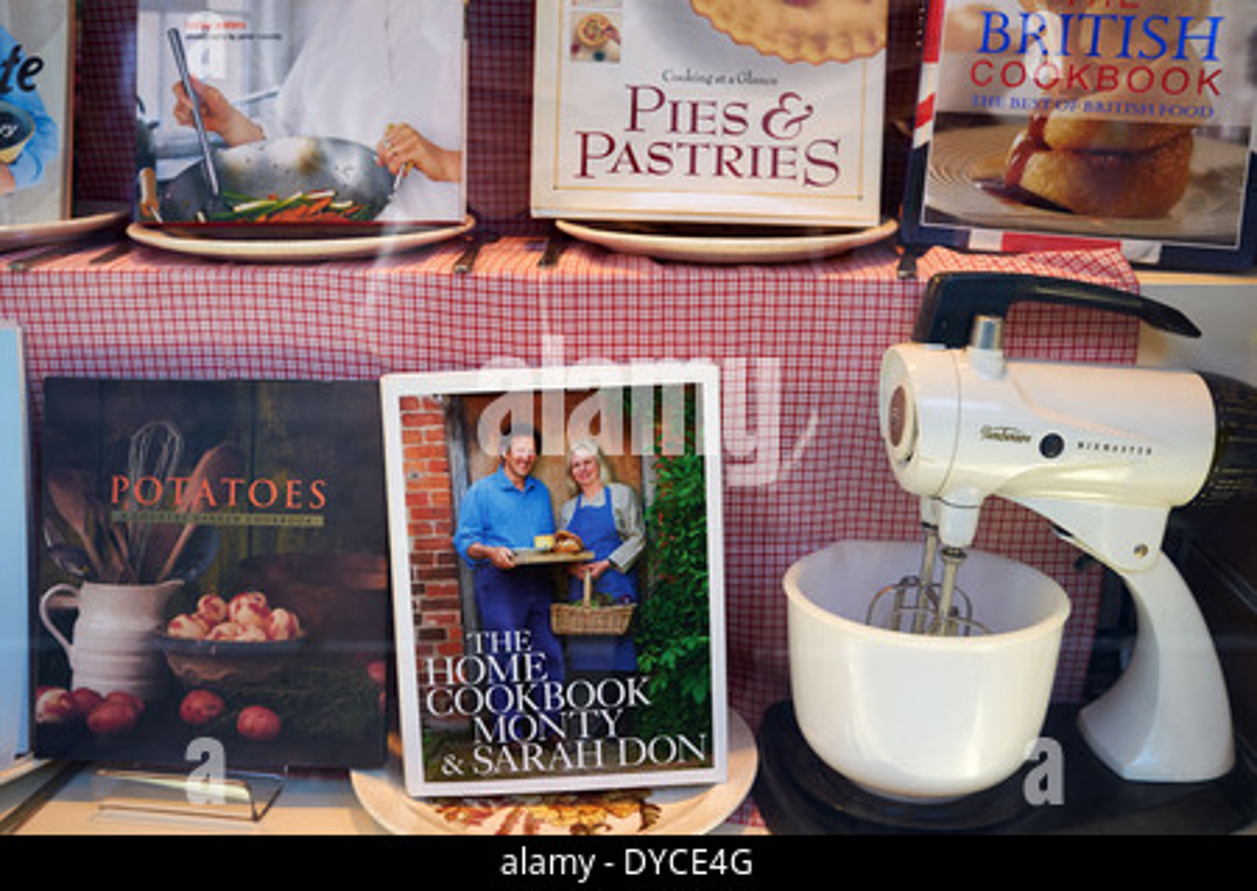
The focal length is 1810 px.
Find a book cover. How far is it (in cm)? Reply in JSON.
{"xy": [557, 579], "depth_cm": 125.7}
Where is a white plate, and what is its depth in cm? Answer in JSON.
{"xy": [534, 808], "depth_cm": 124.2}
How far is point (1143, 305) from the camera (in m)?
1.24
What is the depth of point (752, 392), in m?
1.29
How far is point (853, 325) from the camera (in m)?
1.28
